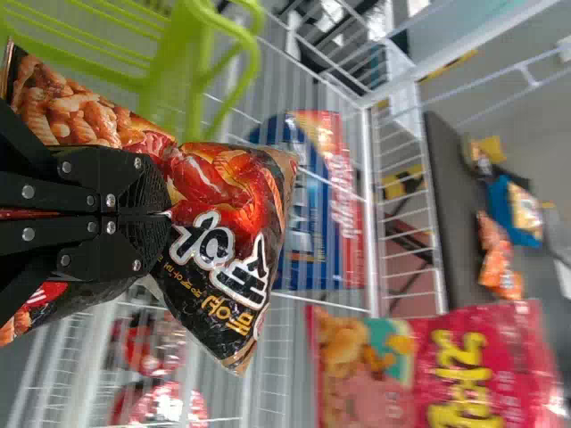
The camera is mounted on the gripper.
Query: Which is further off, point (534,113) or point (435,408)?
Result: point (534,113)
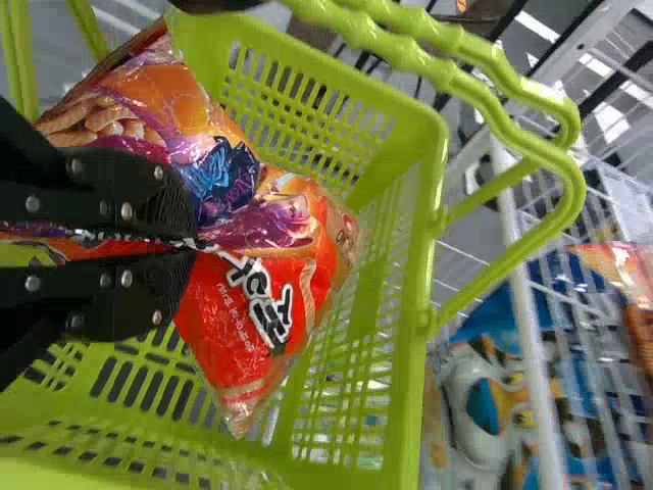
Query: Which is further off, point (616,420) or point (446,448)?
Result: point (446,448)
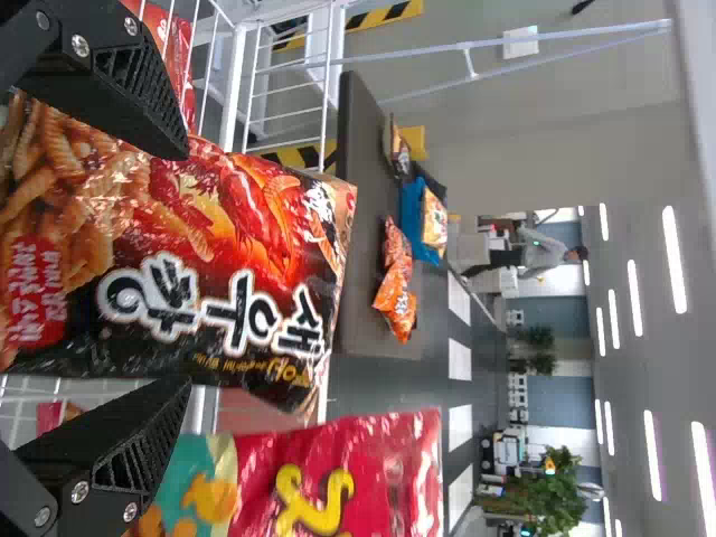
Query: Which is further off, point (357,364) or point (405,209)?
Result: point (357,364)
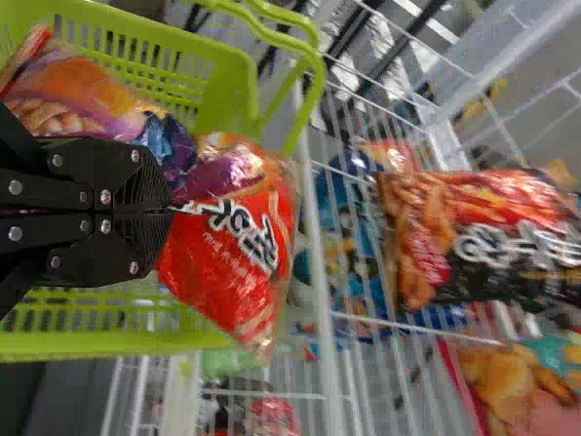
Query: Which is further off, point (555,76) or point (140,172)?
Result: point (555,76)
